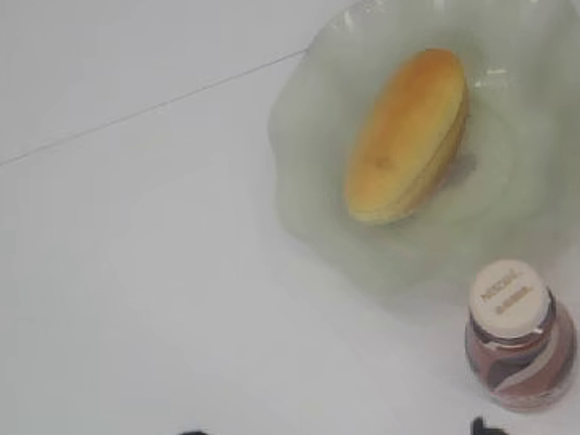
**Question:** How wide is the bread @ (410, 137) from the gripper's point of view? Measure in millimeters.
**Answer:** 58

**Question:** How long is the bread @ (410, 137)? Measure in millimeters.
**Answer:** 118

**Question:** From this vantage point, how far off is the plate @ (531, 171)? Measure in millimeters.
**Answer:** 508

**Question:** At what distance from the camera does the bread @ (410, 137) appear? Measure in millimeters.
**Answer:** 471

